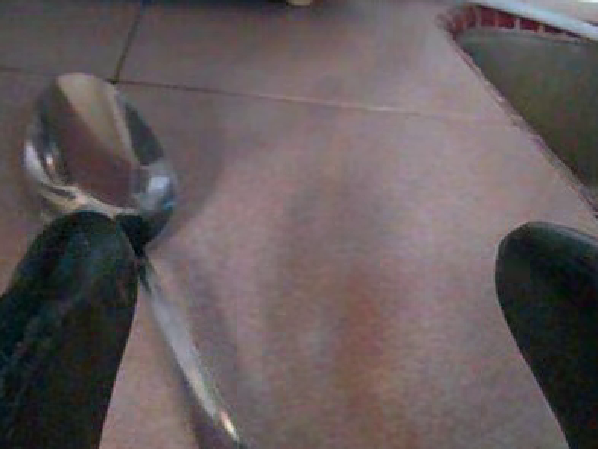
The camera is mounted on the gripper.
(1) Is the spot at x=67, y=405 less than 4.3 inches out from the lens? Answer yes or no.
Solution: Yes.
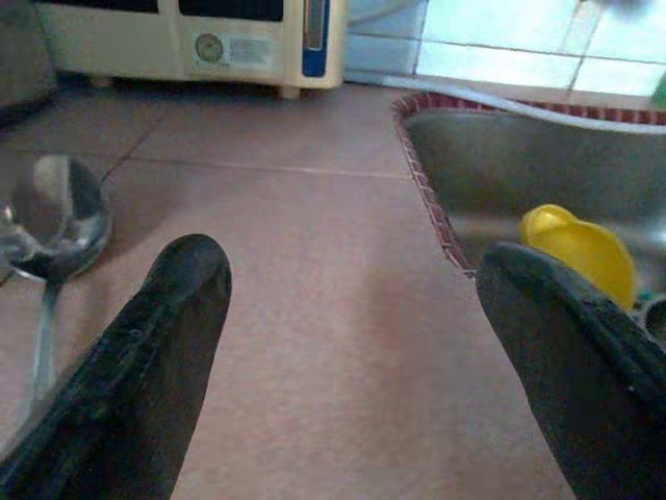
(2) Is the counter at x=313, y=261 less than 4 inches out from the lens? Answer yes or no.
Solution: No.
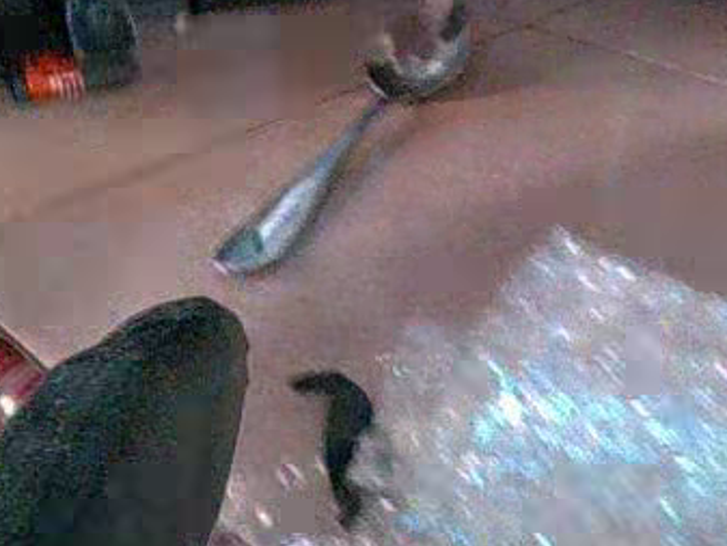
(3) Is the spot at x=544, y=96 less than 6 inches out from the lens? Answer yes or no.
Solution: No.
